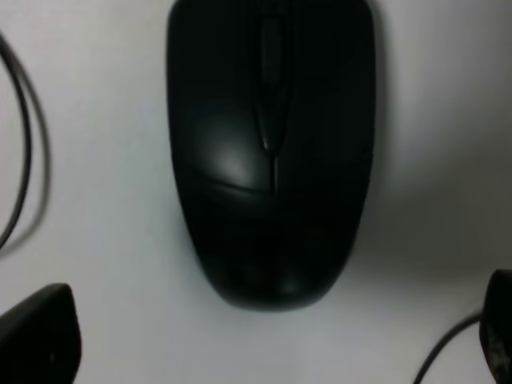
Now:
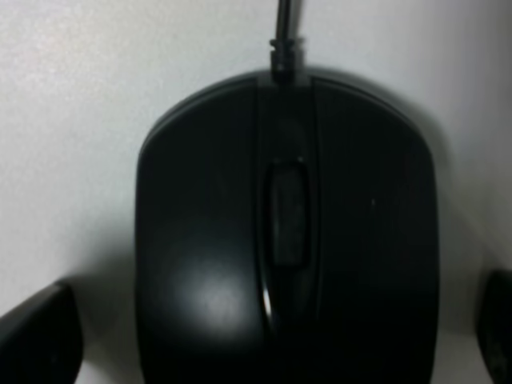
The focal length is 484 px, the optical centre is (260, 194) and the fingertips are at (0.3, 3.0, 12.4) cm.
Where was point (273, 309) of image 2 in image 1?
[264, 120]
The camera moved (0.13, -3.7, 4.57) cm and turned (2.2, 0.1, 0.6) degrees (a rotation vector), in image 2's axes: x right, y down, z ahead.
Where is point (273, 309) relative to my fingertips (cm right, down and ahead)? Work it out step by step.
In image 1: (264, 120)
Lens distortion: small
With the camera's turn undone = (264, 120) rotated by (-2.2, -0.1, -0.6) degrees = (262, 139)
Disparity in y = 139 - 309 = -170 px
Pixels from centre = 139 - 194 = -55 px
Depth = (focal length * move down - pixels from centre * move ahead) / disparity = (484 * (-3.7) - (-55) * 4.57) / (-170) = (-1790.8 - (-251.35)) / (-170) = -1539.45 / (-170) = 9.1 cm
Right of the camera = (x - centre x) * depth / focal length = (273 - 260) * 9.1 / 484 = 0.2 cm
Down from the camera = (y - centre y) * depth / focal length = (309 - 194) * 9.1 / 484 = 2.2 cm
Offset = (right, down, depth) - fingertips = (0.2, 2.2, 9.1) - (0.3, 3.0, 12.4) = (-0.1, -0.8, -3.3) cm
If I closed now, would that point be between the fingertips? no
